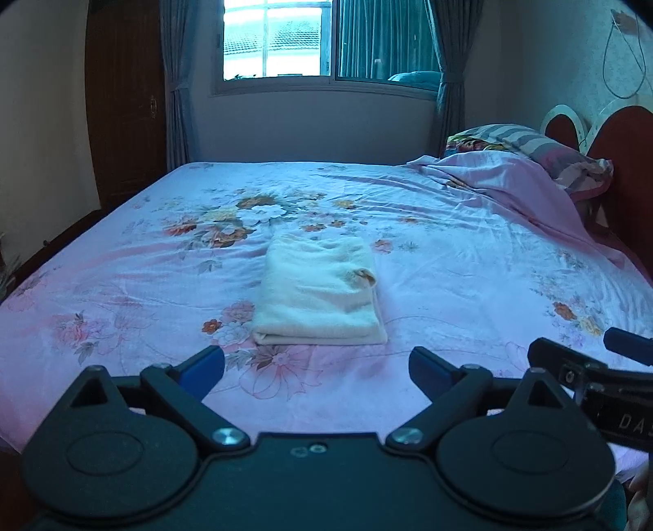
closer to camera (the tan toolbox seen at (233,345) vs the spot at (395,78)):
not found
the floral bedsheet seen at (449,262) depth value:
25 in
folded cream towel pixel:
(320,292)
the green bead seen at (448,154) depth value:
green bead not visible
